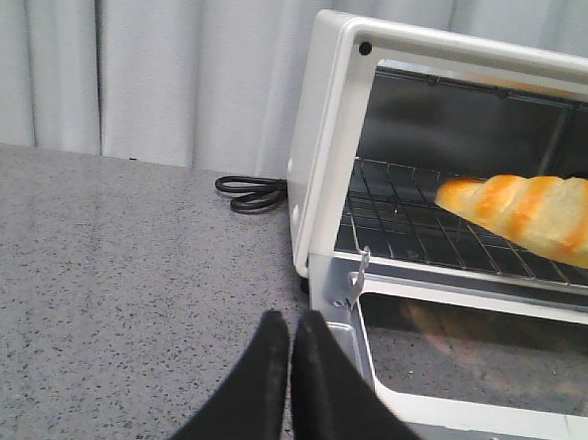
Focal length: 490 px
- How far should the end effector advance along its axis to be level with the bread? Tell me briefly.
- 20.2 cm forward.
- How far is the bread laterally from where the fingertips are? Tell me briefly.
- 17.6 cm to the right, approximately.
